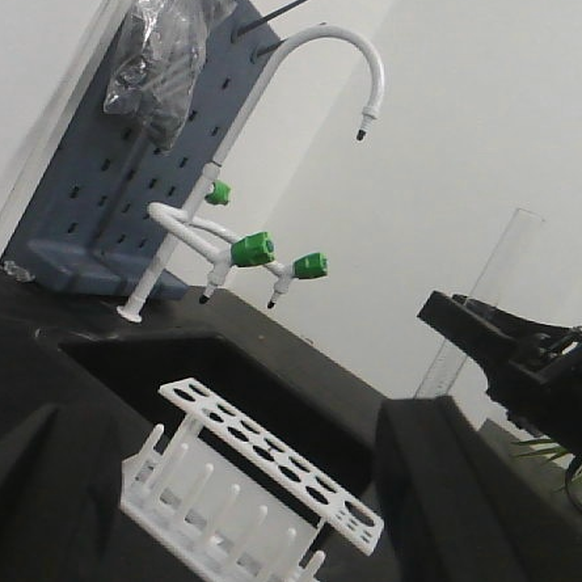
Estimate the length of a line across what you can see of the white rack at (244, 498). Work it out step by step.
Physical span ≈ 13.1 cm
Endpoints: (192, 568), (285, 444)
Apparent span = √((285 - 192)² + (568 - 444)²) = 155 px
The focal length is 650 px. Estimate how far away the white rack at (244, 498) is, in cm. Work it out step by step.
Distance = focal length × physical span / apparent span = 650 × 13.1 / 155 = 54.9 cm
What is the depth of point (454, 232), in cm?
150.5
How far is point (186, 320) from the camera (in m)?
1.187
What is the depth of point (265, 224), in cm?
167.7
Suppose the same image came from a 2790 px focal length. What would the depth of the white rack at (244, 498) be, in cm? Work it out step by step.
Distance = focal length × physical span / apparent span = 2790 × 13.1 / 155 = 235.8 cm
